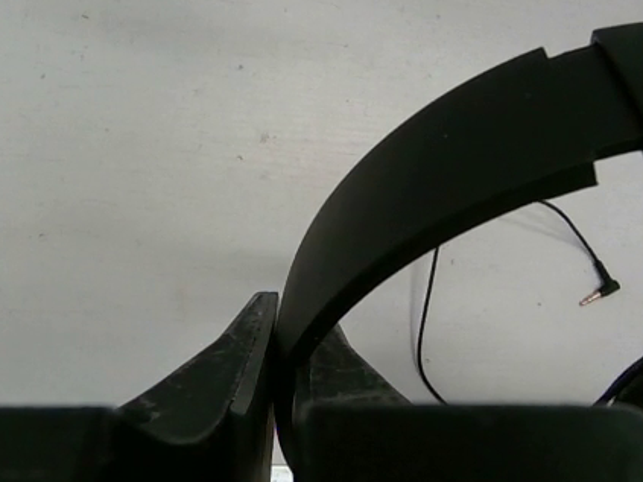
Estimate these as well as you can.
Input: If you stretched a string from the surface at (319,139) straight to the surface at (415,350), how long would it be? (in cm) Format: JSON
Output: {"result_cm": 14.9}
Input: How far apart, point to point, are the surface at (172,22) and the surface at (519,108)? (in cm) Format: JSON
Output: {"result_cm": 33.0}
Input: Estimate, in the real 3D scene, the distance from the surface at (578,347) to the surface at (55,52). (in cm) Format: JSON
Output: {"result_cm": 38.4}
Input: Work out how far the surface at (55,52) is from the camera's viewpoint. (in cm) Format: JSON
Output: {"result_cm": 34.6}
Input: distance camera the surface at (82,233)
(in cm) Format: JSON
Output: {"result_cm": 35.1}
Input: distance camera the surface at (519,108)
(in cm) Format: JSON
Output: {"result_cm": 7.1}
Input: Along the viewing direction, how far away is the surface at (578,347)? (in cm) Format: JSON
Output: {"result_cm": 40.7}
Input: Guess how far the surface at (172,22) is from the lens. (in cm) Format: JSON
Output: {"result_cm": 35.8}
